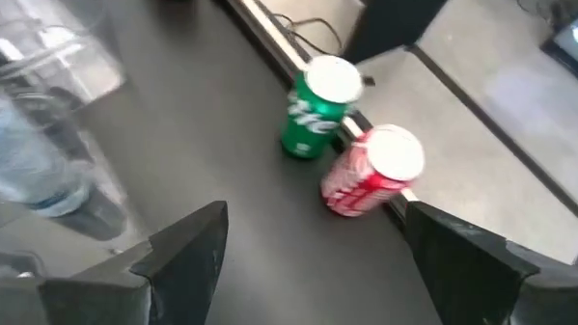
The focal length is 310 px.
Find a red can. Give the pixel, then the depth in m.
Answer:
[373,170], 0.274 m

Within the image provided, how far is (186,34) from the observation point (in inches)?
17.18

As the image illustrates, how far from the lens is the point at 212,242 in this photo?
0.299ft

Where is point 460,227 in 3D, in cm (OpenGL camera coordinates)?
(4.5, -1.7, -8.2)

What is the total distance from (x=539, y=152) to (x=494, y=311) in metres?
2.06

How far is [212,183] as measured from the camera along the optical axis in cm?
36.3

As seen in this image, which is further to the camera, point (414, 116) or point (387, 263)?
point (414, 116)

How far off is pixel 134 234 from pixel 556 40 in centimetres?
270.0

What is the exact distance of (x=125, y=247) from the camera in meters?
0.32

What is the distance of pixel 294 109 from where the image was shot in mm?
320

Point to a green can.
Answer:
[310, 117]

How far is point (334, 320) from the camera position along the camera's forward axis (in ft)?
1.10

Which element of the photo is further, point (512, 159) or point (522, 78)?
point (522, 78)

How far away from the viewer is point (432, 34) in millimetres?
1800

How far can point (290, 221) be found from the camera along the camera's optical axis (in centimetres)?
36.6

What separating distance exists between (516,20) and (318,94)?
8.151 feet

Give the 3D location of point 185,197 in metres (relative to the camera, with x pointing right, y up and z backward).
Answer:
(-0.116, -0.039, -0.351)

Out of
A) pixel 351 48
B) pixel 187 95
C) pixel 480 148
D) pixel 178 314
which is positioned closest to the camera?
pixel 178 314

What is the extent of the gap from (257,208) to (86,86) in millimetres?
244
